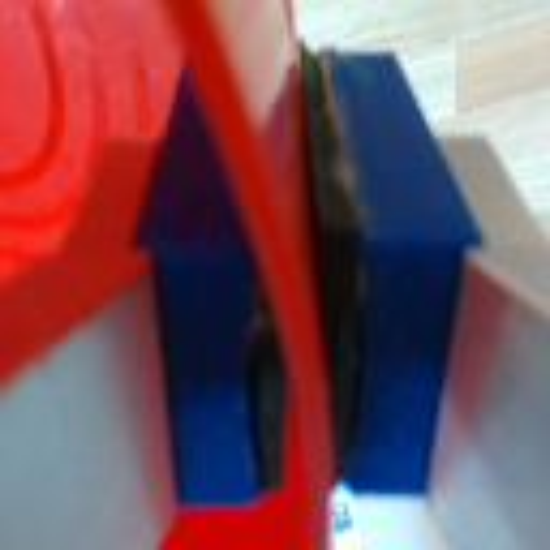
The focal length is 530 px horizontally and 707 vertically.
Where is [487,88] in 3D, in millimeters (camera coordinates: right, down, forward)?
(130, -85, 329)

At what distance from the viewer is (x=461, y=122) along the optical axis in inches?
13.25

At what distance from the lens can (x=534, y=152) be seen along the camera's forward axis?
35.0cm

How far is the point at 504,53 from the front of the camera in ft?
1.054

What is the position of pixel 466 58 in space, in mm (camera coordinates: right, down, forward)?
(114, -97, 320)

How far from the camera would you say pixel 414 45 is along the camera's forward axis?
314 mm

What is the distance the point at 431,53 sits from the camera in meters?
0.317

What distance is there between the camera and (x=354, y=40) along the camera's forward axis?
1.015 ft

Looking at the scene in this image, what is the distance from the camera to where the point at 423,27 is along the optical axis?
311mm

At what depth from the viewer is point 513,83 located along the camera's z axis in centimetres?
32.9

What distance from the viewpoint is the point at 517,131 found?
0.343 metres
